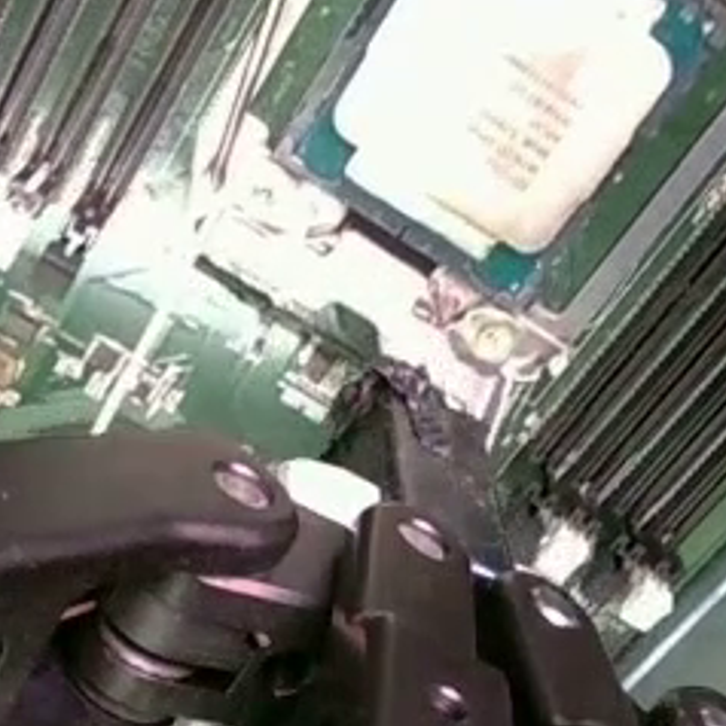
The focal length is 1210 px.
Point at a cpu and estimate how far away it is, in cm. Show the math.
Location: (520, 80)
Endpoints: (391, 6), (617, 160)
Span in pixels = sqrt((617 - 391)**2 + (160 - 6)**2) = 273 px
Physical span ~ 4.4 cm
Depth = focal length * physical span / span in pixels = 1210 * 4.4 / 273 = 19.5 cm
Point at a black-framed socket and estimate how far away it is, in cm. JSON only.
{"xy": [678, 166], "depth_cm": 20.4}
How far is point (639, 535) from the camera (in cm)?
23.6
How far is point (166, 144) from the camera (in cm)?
20.7
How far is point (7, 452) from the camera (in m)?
0.10
